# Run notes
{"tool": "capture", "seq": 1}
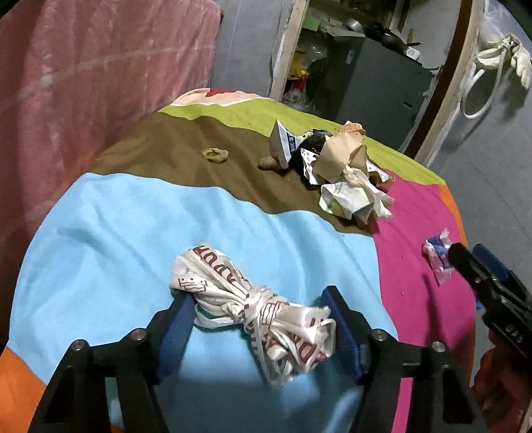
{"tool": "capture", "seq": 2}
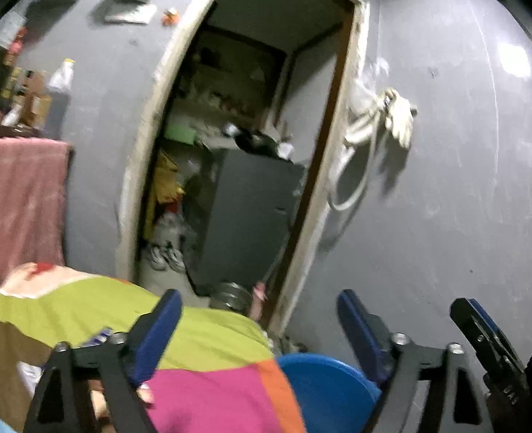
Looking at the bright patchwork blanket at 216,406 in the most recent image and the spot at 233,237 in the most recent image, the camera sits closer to the bright patchwork blanket at 216,406 in the most recent image.
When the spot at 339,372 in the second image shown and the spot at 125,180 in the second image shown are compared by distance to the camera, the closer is the spot at 339,372 in the second image shown.
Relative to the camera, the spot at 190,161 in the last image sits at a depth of 1716 millimeters.
